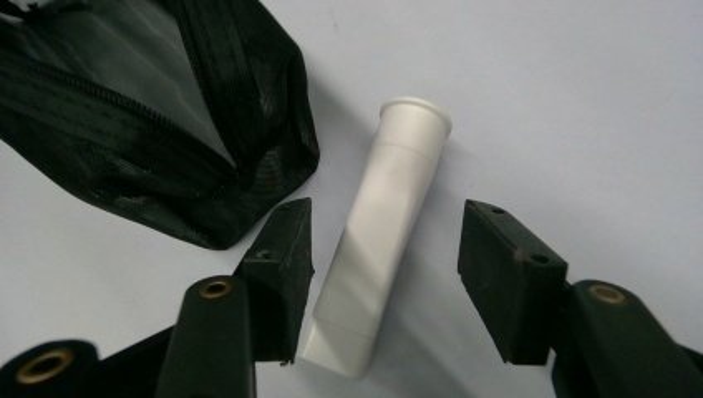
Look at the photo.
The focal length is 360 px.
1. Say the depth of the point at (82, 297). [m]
0.137m
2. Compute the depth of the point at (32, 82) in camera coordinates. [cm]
7.5cm
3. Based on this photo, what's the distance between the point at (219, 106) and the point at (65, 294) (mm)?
108mm
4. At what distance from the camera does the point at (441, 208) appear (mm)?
133mm
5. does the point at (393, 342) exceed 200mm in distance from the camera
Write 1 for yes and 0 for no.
0
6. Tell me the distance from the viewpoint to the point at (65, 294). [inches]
5.5in
